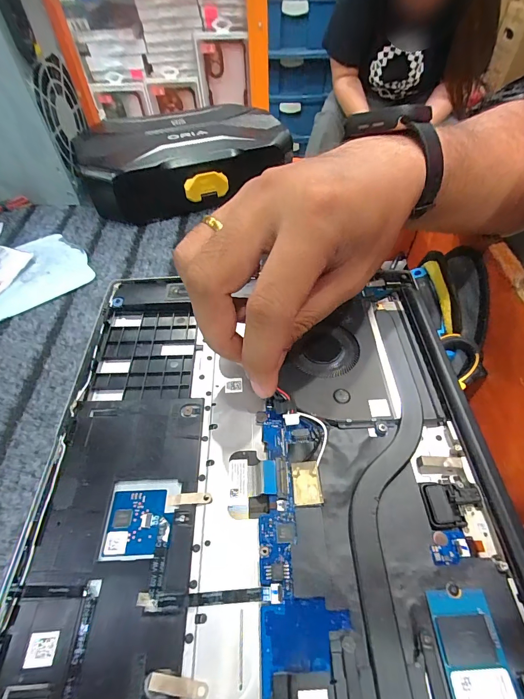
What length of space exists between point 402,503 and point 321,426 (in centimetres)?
4.9

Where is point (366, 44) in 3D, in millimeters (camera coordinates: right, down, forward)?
(320, -920, 1083)

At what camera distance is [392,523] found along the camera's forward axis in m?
0.142

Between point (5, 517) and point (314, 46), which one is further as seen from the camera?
point (314, 46)

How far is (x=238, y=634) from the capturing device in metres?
0.121

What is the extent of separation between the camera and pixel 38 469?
0.570ft

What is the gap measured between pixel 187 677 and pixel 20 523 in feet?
0.331

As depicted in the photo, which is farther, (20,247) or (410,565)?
(20,247)

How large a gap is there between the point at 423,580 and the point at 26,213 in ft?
1.292

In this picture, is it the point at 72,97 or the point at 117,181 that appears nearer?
the point at 117,181

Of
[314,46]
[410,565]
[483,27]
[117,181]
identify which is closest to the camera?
[410,565]

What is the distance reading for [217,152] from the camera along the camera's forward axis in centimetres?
29.8

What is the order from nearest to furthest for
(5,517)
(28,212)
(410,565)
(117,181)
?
(410,565) → (5,517) → (117,181) → (28,212)

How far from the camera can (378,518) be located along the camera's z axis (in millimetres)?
143

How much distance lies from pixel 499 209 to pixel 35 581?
36.2cm

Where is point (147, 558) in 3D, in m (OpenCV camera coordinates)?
(-0.047, 0.087, 0.139)

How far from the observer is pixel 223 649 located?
119 millimetres

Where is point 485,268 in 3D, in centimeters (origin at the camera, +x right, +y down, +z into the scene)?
(19.7, -7.0, 29.7)

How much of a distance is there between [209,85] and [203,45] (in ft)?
0.193

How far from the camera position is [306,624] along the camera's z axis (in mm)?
120

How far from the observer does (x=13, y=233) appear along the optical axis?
30.8 centimetres

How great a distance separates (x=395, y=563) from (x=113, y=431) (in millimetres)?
143

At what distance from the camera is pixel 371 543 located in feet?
0.450
